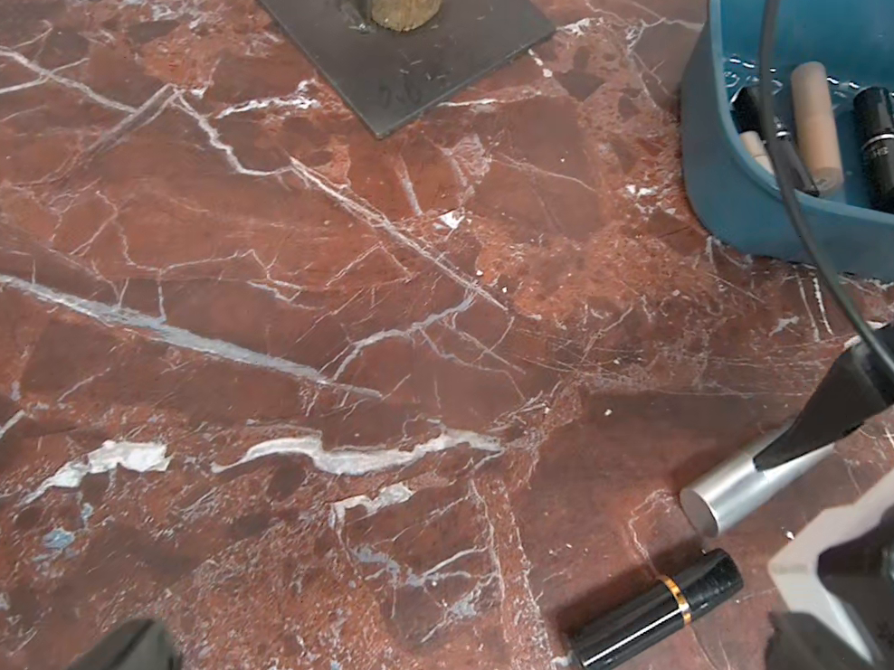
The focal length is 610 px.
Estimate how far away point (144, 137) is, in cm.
32.1
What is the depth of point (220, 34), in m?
0.356
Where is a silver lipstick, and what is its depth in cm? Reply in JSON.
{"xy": [742, 482], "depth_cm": 26.9}
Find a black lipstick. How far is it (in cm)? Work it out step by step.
Position in the image: (653, 615)
Edge pixels: (569, 665), (736, 564)
Apparent size = sqrt((736 - 569)**2 + (665 - 564)**2) = 195 px
Actual size ~ 8.1 cm
Distance from the camera = focal length * actual size / apparent size = 610 * 8.1 / 195 = 25.3 cm
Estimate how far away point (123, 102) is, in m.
0.328
